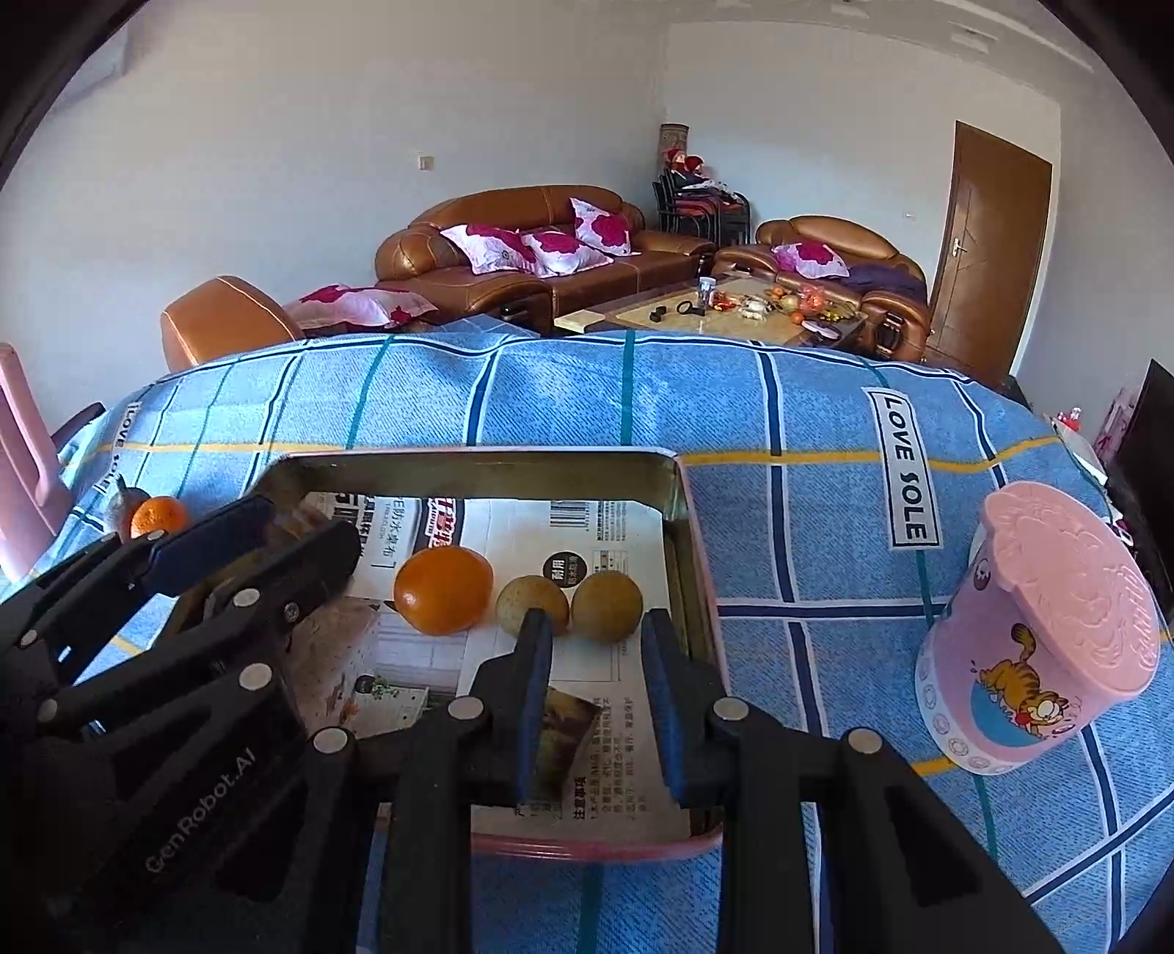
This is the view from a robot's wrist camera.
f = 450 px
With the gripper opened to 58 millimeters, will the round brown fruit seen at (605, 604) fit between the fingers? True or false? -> true
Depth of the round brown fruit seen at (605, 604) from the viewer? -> around 159 millimeters
